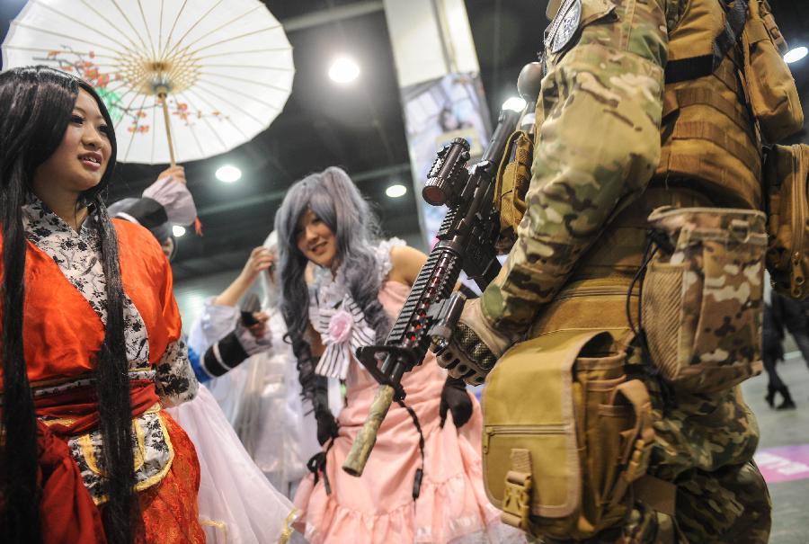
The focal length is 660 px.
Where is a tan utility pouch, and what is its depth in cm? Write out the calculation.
Pixel: (564, 434)
Endpoints: (556, 537), (573, 330)
Apparent size = sqrt((573 - 556)^2 + (537 - 330)^2) = 208 px
Real size: about 23.4 cm
Distance = focal length * real size / apparent size = 660 * 23.4 / 208 = 74.2 cm
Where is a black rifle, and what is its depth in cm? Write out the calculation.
Pixel: (440, 272)
Endpoints: (353, 474), (507, 110)
Apparent size = sqrt((507 - 353)^2 + (474 - 110)^2) = 395 px
Real size: about 61.4 cm
Distance = focal length * real size / apparent size = 660 * 61.4 / 395 = 102.6 cm
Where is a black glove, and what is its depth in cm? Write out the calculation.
Pixel: (315, 391)
Endpoints: (299, 341), (330, 438)
Apparent size = sqrt((330 - 299)^2 + (438 - 341)^2) = 102 px
Real size: about 23.7 cm
Distance = focal length * real size / apparent size = 660 * 23.7 / 102 = 153.4 cm
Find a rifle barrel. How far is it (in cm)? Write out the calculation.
Pixel: (368, 432)
Endpoints: (351, 474), (389, 386)
Apparent size = sqrt((389 - 351)^2 + (474 - 386)^2) = 96 px
Real size: about 11.7 cm
Distance = focal length * real size / apparent size = 660 * 11.7 / 96 = 80.4 cm
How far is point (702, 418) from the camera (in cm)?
79.7
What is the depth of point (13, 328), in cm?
82.7
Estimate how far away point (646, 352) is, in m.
0.771
